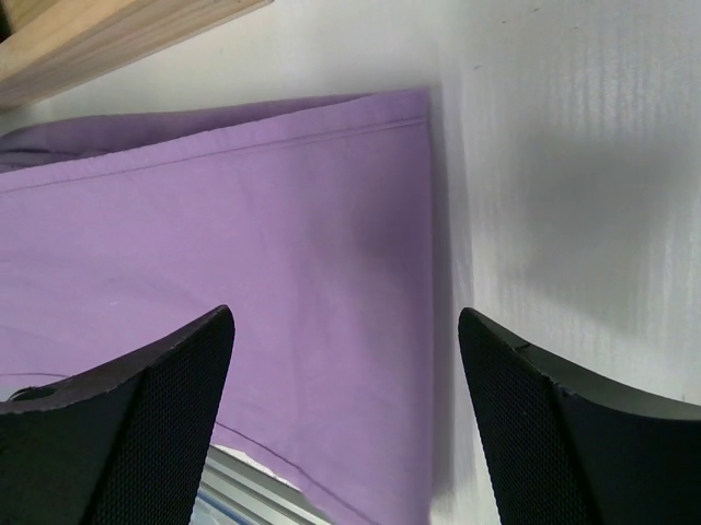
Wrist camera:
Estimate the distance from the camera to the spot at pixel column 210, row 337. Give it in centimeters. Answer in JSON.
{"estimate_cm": 12.4}

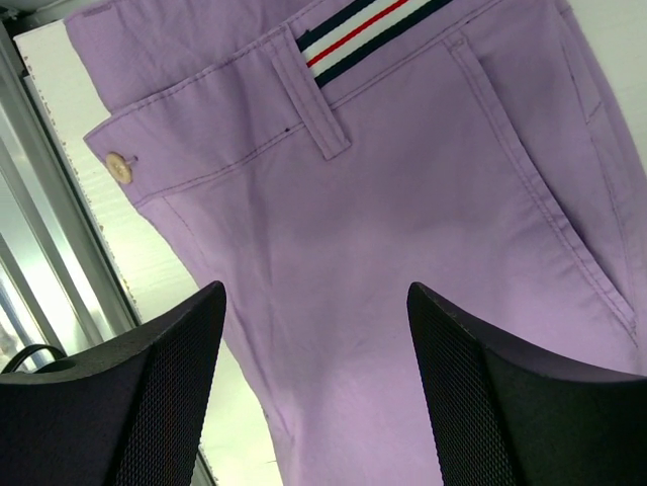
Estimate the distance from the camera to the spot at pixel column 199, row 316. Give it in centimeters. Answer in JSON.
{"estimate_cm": 11.9}

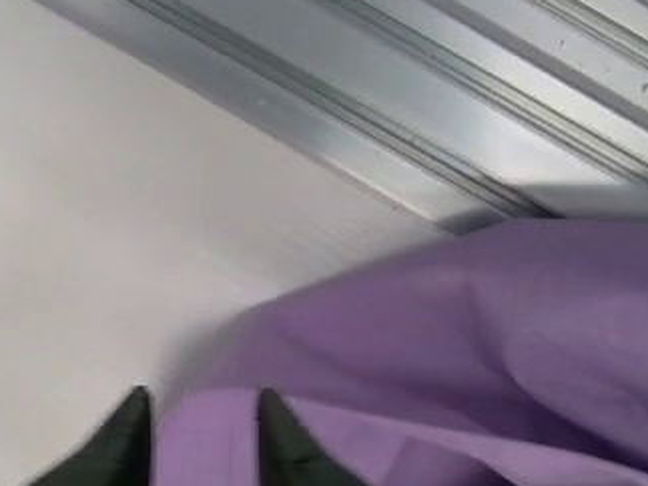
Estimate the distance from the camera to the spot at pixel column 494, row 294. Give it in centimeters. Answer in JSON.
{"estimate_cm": 25.7}

